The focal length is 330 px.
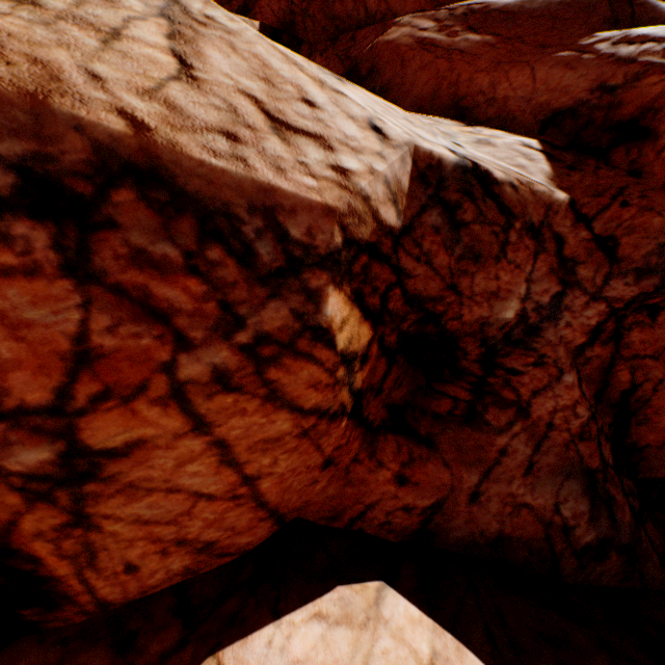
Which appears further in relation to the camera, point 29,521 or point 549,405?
point 549,405

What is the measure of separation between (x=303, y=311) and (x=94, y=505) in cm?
253

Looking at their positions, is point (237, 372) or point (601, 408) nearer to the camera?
point (237, 372)

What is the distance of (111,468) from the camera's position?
2.84 metres

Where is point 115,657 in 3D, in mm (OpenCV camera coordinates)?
(-2120, 3178, 3254)

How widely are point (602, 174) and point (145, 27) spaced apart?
730 centimetres

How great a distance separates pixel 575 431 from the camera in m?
4.96

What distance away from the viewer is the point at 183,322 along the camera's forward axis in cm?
287

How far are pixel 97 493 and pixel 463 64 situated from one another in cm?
1139

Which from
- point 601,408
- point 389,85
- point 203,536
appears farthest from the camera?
point 389,85

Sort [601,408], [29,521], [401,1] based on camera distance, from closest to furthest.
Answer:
[29,521]
[601,408]
[401,1]

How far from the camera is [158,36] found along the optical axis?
3398 mm

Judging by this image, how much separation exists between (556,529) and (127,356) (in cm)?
589

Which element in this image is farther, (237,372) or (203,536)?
(203,536)

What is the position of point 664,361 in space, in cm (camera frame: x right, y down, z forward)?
(539, 46, 540)

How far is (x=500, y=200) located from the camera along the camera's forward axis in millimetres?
4957

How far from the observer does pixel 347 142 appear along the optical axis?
3840 millimetres

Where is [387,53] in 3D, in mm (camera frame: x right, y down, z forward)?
(1612, -8246, 9828)

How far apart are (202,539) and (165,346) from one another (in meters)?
2.23

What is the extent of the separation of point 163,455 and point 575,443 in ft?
18.1

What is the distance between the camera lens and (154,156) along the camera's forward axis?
8.86ft

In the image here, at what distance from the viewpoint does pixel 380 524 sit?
15.0 feet

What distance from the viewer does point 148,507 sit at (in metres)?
3.14
